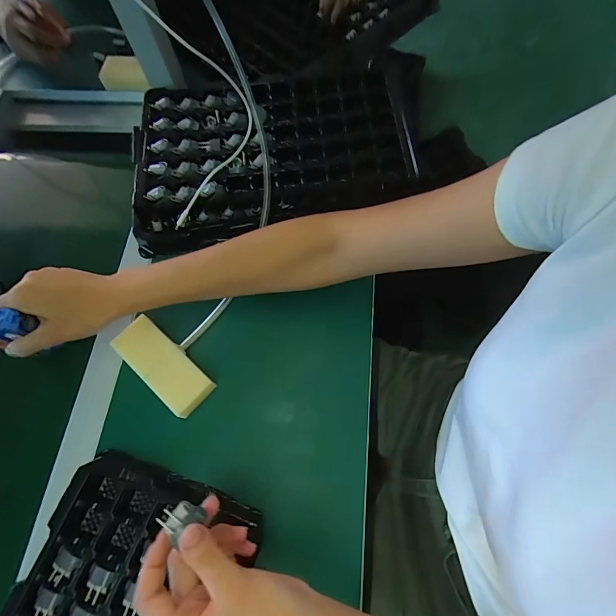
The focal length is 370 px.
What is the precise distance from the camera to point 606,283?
0.654 ft

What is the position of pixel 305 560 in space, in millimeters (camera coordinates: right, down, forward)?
(-3, 293, 429)

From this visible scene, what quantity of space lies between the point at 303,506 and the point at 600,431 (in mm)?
359

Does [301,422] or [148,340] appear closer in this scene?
[148,340]

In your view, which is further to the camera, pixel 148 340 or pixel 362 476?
pixel 362 476

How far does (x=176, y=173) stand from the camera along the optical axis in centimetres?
47.5

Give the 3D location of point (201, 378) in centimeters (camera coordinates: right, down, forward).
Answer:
(-11.9, 7.9, 41.5)

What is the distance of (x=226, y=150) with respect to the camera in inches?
19.09

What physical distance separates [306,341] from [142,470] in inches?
8.95

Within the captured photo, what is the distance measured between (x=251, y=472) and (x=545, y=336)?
372 mm

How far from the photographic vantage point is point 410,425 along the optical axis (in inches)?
21.46

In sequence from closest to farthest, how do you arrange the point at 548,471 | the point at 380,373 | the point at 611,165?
the point at 611,165
the point at 548,471
the point at 380,373

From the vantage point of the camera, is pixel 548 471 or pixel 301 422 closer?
pixel 548 471

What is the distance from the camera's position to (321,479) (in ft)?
1.537

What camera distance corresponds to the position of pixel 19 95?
641 millimetres

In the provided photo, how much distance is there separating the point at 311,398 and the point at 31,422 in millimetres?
787

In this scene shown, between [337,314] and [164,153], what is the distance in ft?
1.021

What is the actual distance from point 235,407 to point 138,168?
0.332 m

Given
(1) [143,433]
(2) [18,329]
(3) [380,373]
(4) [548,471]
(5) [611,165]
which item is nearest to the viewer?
(5) [611,165]

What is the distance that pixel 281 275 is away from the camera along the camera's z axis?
398 mm

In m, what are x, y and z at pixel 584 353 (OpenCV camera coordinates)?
(0.154, 0.025, 0.206)

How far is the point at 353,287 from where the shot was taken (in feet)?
1.427

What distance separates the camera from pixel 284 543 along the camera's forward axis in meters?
0.439
